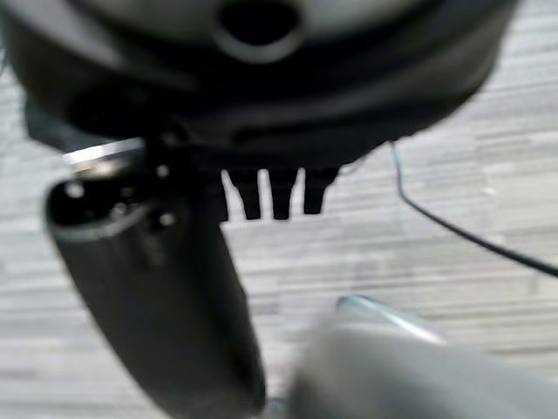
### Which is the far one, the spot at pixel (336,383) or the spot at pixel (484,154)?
the spot at pixel (484,154)

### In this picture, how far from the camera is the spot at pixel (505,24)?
0.048 metres

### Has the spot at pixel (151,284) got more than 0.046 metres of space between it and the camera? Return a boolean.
true

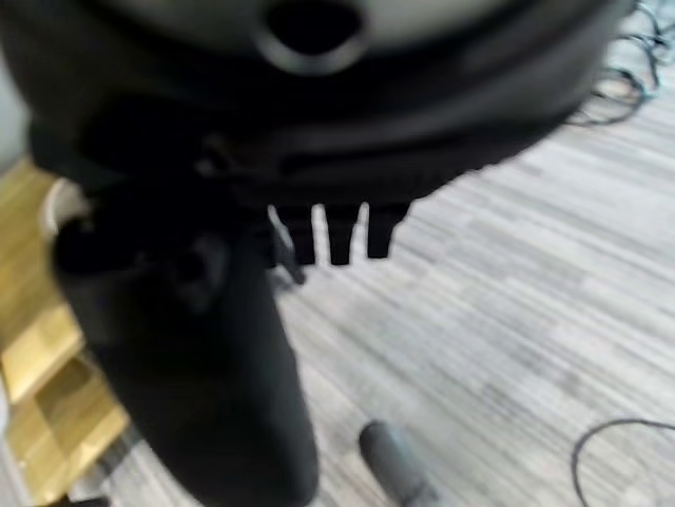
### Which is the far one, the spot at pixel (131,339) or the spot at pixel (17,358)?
the spot at pixel (17,358)

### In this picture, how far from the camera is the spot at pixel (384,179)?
0.065 metres

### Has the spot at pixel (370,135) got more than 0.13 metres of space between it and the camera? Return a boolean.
false

